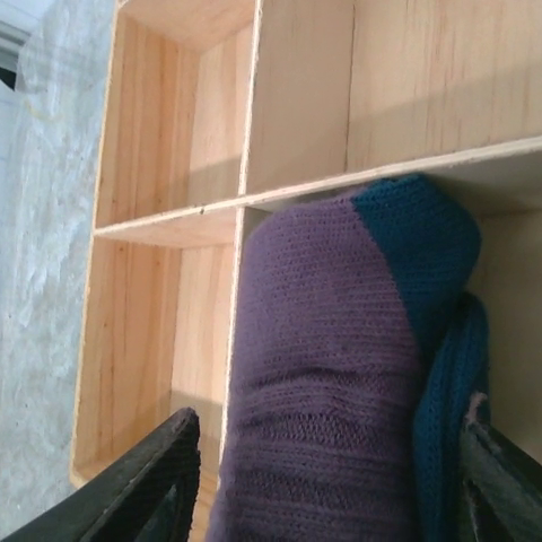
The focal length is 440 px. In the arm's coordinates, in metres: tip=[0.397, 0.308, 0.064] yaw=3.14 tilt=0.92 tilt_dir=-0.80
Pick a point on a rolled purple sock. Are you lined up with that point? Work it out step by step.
Rolled purple sock: at (326, 361)
Spot straight below the gripper: (323, 433)
Offset right in the image ≈ 0.005 m
Offset up in the image ≈ 0.015 m
Image right, in the arm's axes = (cos(yaw), sin(yaw)) = (cos(3.14), sin(3.14)) = (-1.000, 0.002)
Image up, in the arm's axes = (-sin(yaw), cos(yaw)) = (-0.002, -1.000)
Move = offset right · image right + offset up · image up = 0.005 · (-1.000, 0.002) + 0.015 · (-0.002, -1.000) = (-0.005, -0.015) m
Target = tip + move = (0.397, 0.308) + (-0.005, -0.015) = (0.392, 0.293) m
Length of the move = √((-0.005)² + (-0.015)²) = 0.016 m
Lined up (within 0.02 m)? 0.016 < 0.02, so yes
